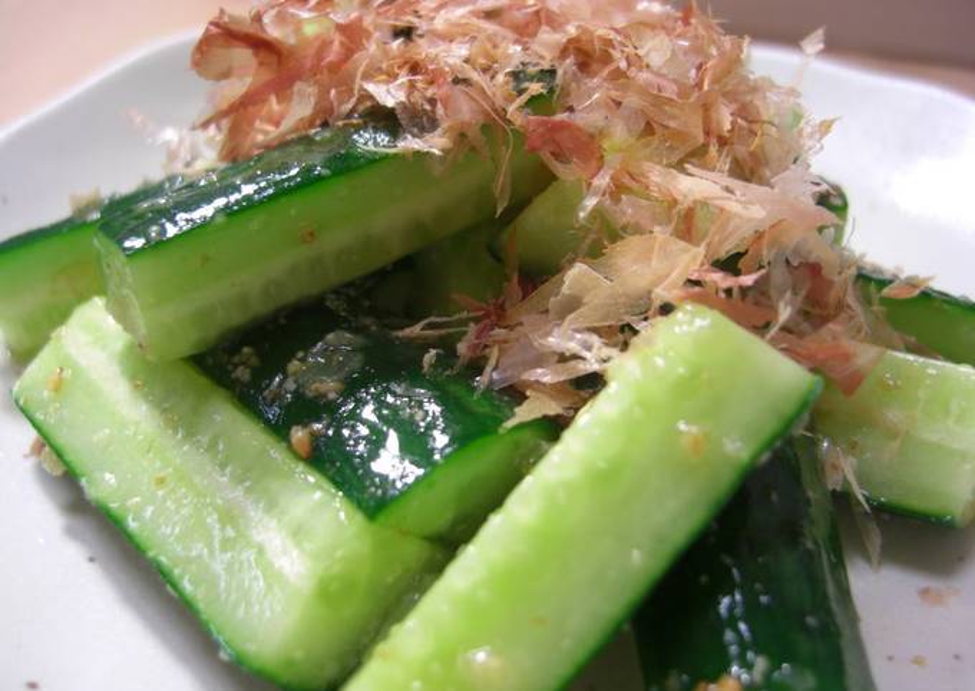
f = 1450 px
What width must the gripper clear to close on the cucumber at pixel 286,234, in inches?
Approximately 0.6 inches
the depth at the cucumber at pixel 286,234, in inches?
Approximately 5.9 inches
